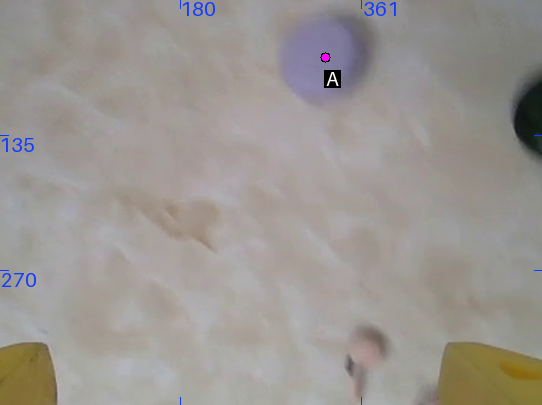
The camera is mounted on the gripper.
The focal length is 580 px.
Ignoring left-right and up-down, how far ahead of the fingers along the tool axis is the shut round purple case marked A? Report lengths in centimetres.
24.8 centimetres

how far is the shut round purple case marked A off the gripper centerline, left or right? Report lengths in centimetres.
right: 4.7 centimetres

